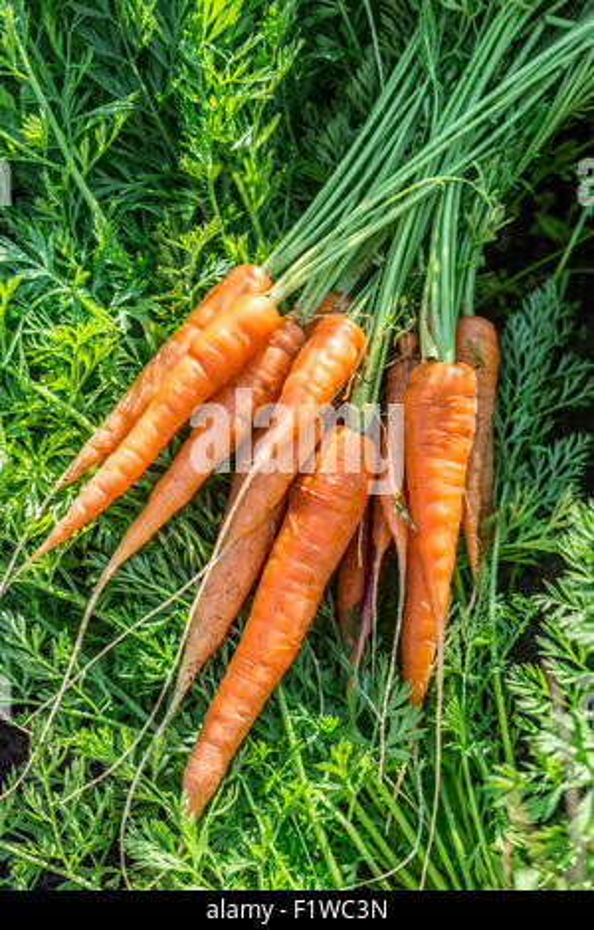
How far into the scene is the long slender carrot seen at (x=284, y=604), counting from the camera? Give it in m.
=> Approx. 0.500m.
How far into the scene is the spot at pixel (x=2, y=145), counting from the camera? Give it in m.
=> Approx. 0.504m.
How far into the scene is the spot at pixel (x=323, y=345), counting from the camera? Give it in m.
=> Approx. 0.494m.
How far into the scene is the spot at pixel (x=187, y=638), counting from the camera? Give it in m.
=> Approx. 0.505m.
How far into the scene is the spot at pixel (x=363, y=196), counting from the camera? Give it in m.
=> Approx. 0.519m.
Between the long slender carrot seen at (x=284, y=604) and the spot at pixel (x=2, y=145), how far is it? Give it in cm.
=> Approx. 21.6cm.
